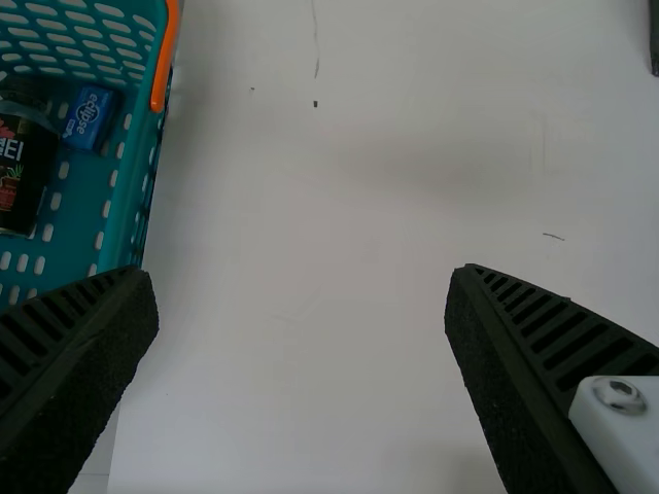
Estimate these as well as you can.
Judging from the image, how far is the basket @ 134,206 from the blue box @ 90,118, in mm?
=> Approximately 226 millimeters.
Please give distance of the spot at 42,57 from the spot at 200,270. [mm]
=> Approximately 317 millimeters.
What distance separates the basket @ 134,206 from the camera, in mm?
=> Approximately 289 millimeters.
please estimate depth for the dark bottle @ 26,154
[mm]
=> Approximately 399 millimeters.
